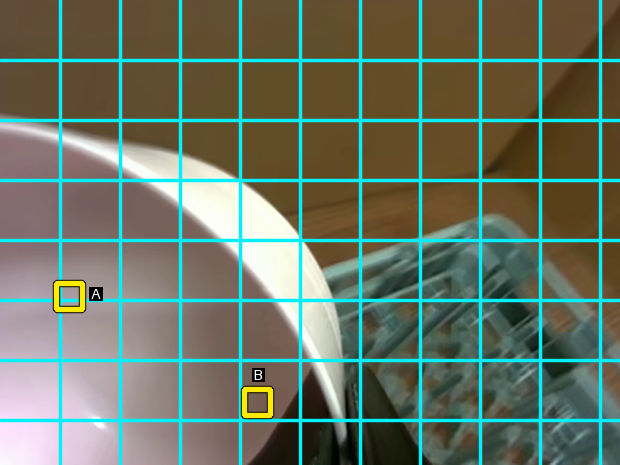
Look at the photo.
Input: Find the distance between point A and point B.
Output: Approx. 6.1 centimetres.
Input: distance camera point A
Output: Approx. 13.0 centimetres.
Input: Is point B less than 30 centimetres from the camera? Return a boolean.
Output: True
